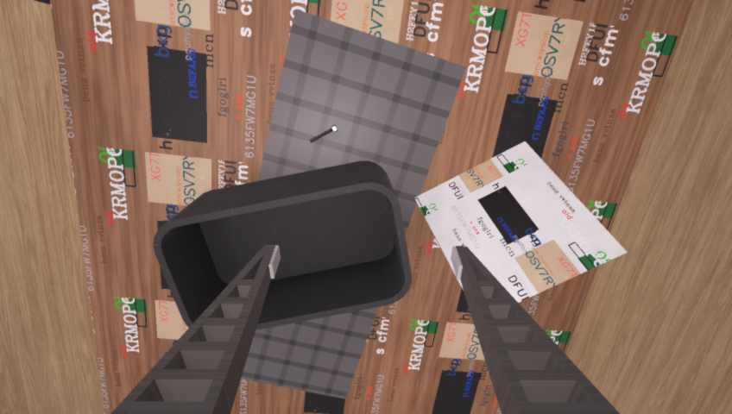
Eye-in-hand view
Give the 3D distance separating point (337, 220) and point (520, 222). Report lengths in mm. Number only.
223

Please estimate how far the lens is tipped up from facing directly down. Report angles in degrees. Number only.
19

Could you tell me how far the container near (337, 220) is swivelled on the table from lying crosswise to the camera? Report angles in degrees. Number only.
11

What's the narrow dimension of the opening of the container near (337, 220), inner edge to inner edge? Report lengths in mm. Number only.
131

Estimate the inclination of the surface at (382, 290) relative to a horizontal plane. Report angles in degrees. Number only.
90

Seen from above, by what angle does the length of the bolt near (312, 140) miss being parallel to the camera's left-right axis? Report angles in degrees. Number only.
27

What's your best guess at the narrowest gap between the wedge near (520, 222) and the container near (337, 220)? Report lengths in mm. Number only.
29

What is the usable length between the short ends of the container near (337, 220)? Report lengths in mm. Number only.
245

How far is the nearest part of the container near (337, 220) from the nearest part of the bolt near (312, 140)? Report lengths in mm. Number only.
35

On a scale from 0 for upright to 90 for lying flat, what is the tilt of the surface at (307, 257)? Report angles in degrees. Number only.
90

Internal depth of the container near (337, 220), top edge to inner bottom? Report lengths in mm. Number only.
98

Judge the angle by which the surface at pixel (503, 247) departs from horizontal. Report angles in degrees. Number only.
57

